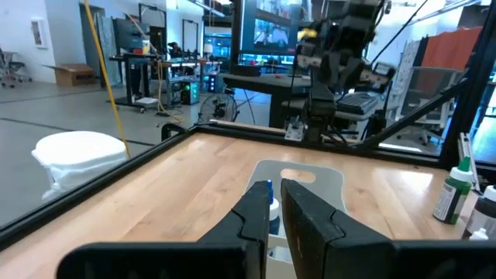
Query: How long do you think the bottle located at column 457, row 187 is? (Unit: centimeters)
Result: About 11.6 centimeters.
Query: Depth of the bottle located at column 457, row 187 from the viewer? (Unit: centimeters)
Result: About 40.8 centimeters.
